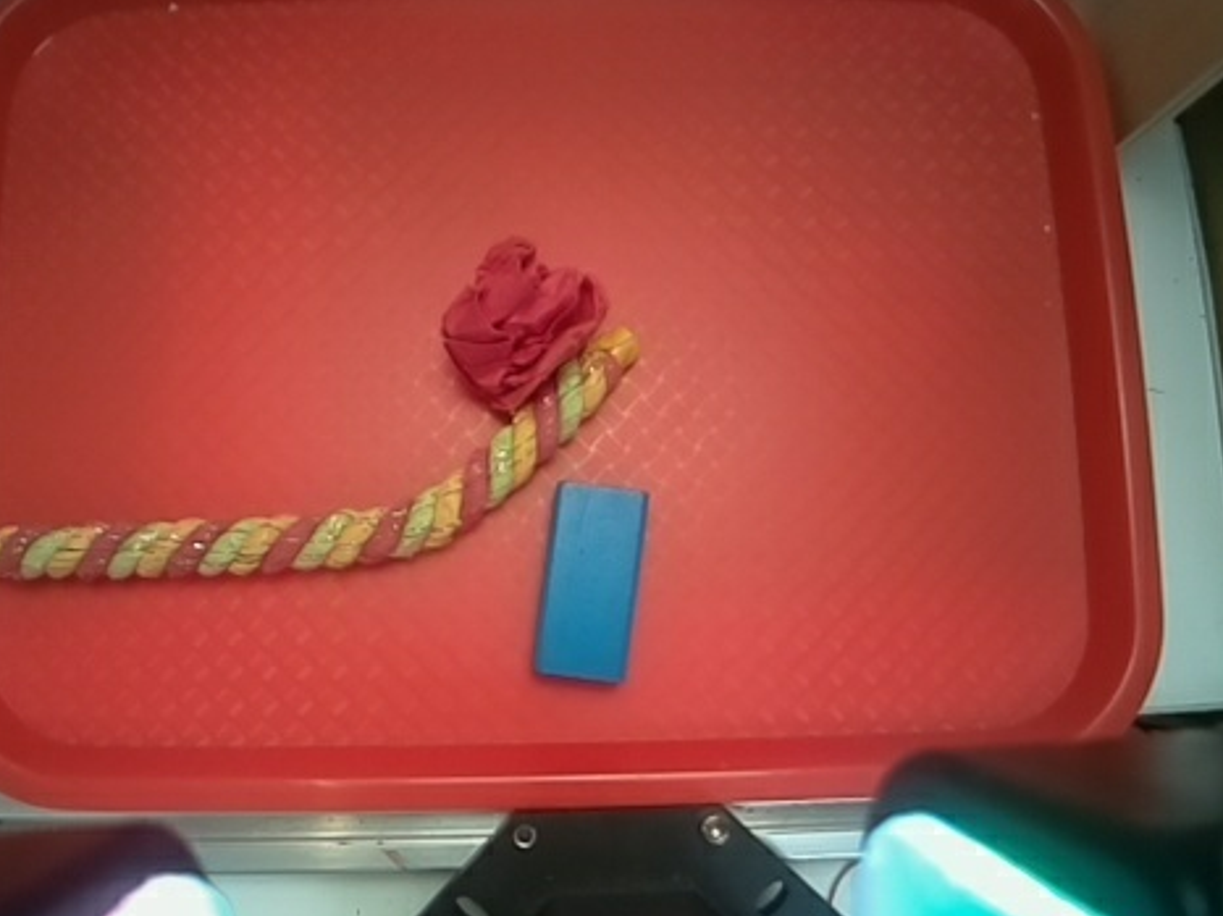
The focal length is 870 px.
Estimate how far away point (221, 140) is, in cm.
28.5
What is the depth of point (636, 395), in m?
0.283
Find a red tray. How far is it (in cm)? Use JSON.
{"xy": [888, 248], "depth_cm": 28.7}
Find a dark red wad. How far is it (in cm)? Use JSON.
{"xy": [523, 324], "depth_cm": 25.5}
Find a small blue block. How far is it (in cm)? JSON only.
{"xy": [591, 586], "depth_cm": 26.9}
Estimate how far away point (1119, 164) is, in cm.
29.3
